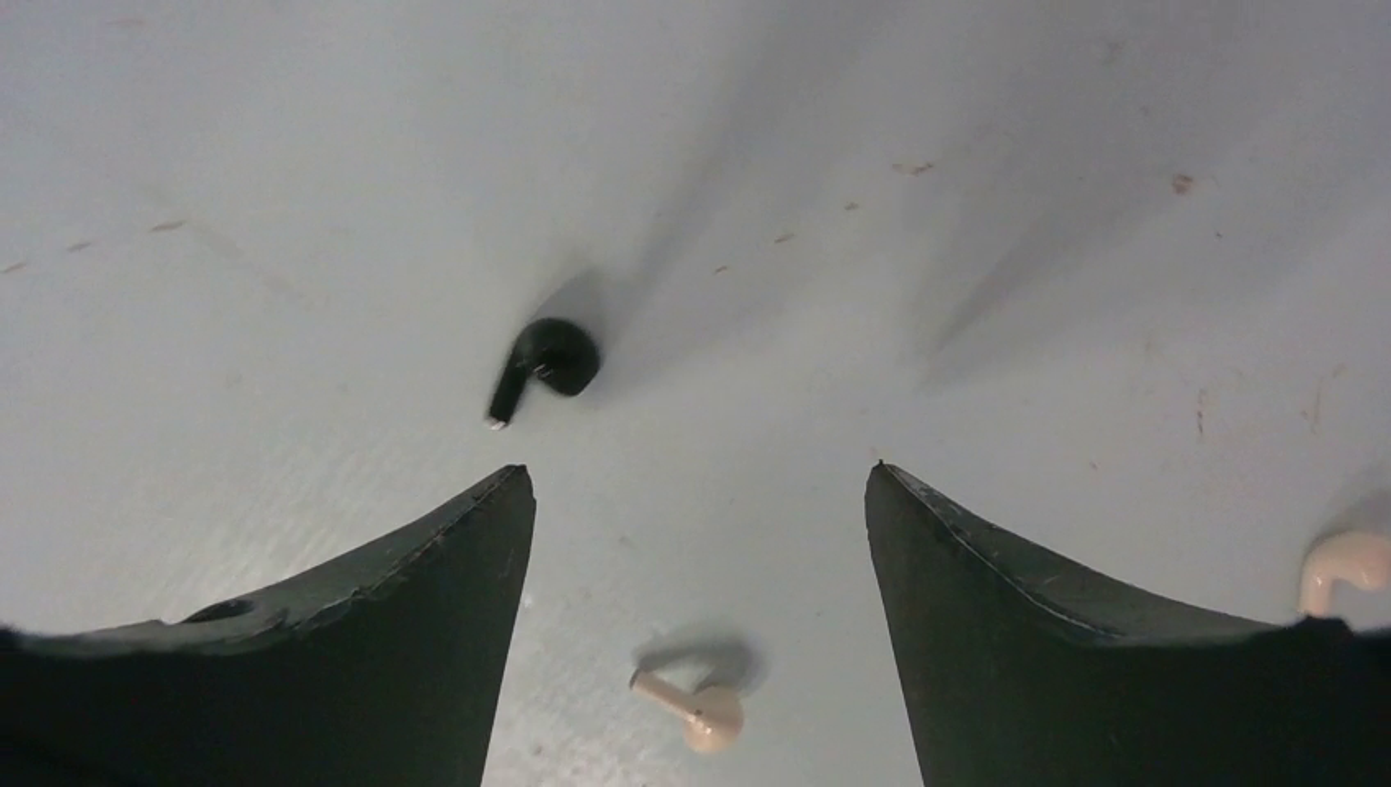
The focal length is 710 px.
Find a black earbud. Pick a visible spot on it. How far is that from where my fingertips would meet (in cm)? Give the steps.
Where the fingertips would meet: at (698, 478), depth: about 14.9 cm
Black earbud: at (553, 356), depth: about 15.6 cm
Forward = object depth - fingertip depth = 15.6 - 14.9 = 0.7 cm
Right of the fingertips: about -3.2 cm
Down from the fingertips: about -2.6 cm
Straight-line distance = sqrt(forward^2 + right^2 + down^2) = sqrt(0.7^2 + (-3.2)^2 + (-2.6)^2) = 4.2 cm
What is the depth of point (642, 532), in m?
0.18
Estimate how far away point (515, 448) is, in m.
0.17
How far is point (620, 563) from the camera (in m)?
0.18
